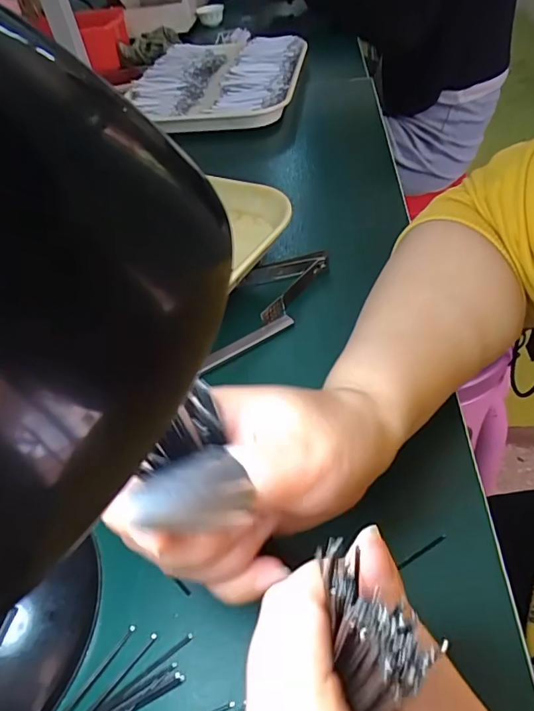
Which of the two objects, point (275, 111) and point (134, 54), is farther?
point (134, 54)

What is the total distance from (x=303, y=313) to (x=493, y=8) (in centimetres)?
83.0

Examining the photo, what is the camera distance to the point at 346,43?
805 mm

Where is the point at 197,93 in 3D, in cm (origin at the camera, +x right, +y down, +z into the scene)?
(-9.7, -36.6, 66.0)

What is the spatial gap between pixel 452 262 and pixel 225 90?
461 mm

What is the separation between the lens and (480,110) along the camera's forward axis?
901mm

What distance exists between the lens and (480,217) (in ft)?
0.89

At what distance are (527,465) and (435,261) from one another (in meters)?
1.00

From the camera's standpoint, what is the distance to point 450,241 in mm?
262

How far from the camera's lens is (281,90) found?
1.897 feet

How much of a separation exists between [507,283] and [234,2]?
3.858ft

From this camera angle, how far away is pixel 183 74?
64.6 cm

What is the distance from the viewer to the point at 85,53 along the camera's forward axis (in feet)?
2.56

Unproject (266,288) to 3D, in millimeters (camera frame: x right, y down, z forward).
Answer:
(-1, -53, 379)

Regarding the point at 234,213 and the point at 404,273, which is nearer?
the point at 404,273

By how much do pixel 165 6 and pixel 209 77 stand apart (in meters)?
0.30

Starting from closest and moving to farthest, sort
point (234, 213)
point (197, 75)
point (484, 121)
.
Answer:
point (234, 213) → point (197, 75) → point (484, 121)

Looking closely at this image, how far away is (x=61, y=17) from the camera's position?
0.70 metres

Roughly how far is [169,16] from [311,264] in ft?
2.72

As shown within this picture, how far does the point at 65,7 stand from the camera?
705mm

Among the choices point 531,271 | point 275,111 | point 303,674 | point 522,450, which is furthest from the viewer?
point 522,450

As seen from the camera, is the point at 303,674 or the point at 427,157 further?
the point at 427,157

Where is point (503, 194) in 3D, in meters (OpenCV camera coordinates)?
(0.129, -0.088, 0.259)
